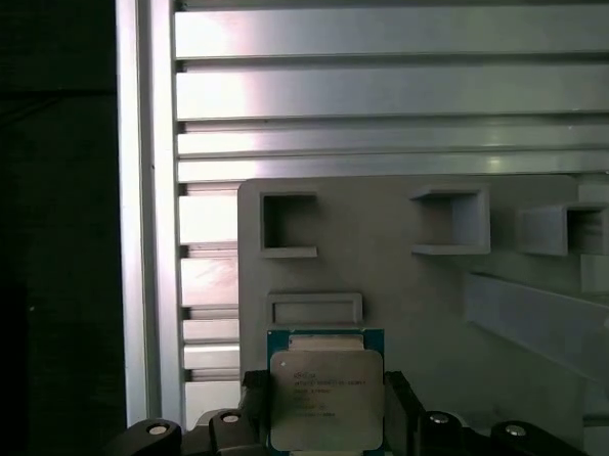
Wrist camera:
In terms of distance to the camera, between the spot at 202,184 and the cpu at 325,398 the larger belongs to the spot at 202,184.
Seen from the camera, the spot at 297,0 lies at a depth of 263mm.
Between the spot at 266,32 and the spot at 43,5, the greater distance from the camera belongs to the spot at 43,5.
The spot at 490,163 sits 264mm from the camera.
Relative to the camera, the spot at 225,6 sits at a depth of 263mm.
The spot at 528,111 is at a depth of 265mm.
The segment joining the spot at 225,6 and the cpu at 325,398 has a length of 245mm.
